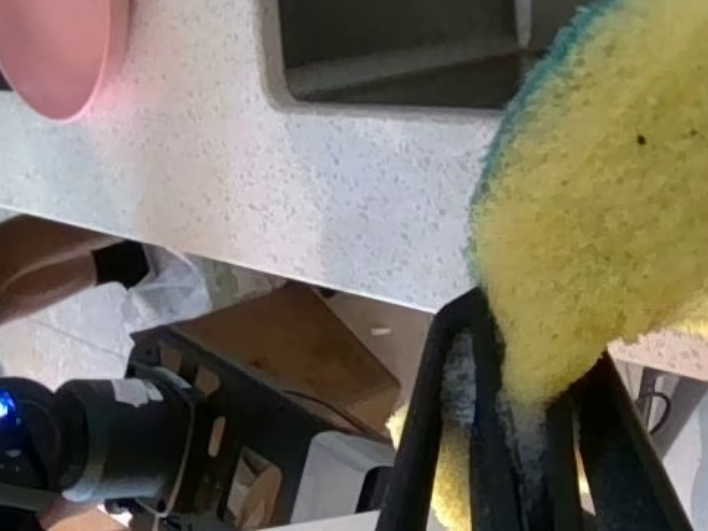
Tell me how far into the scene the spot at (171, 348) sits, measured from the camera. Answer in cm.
~74.0 centimetres

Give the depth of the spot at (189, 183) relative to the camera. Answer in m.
~0.639 metres

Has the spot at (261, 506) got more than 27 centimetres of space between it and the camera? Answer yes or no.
yes

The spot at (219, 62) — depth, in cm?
~58.7 centimetres

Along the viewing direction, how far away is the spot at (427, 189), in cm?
~47.8 centimetres

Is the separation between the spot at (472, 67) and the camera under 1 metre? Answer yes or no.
yes

